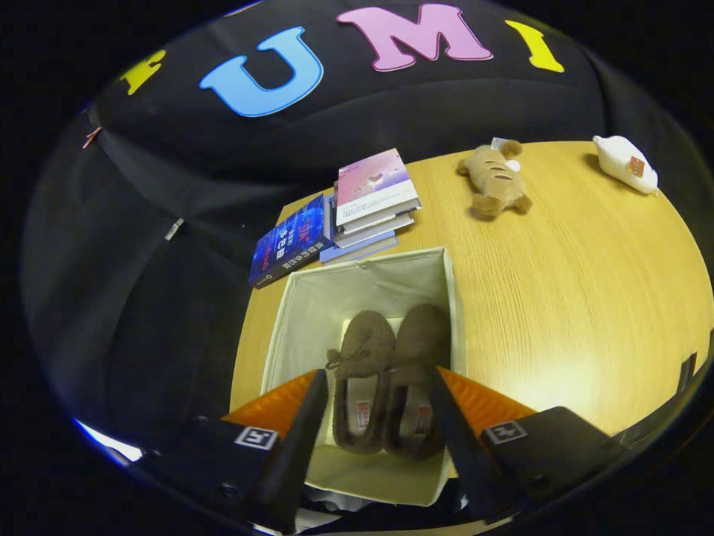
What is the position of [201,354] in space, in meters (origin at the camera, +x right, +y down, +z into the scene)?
(-0.580, 0.353, 0.712)

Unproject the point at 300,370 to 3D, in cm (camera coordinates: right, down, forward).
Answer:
(-7.3, 14.5, 27.4)

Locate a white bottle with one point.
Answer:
[625,164]

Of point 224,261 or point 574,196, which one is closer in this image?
point 574,196

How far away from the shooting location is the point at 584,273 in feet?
0.859

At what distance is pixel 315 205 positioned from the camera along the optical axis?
1.933 feet

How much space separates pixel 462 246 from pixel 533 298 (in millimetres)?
165

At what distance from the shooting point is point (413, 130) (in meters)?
0.586

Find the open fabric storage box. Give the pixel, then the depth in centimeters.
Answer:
(312, 313), 32.0 centimeters

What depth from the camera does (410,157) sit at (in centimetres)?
66.7

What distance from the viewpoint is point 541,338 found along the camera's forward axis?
253mm

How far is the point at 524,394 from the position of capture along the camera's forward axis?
0.716 ft

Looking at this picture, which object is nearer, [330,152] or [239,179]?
[330,152]

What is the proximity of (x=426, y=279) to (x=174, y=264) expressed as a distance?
0.928m

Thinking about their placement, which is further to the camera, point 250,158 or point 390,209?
point 250,158

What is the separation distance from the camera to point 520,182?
14.34 inches

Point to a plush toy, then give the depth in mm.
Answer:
(494, 179), 379 mm

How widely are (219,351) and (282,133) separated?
0.882 meters

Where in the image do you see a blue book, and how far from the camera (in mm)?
(291,242), 563 mm

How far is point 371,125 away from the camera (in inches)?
22.95

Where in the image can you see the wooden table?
[587,298]

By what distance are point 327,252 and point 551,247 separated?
0.435 m
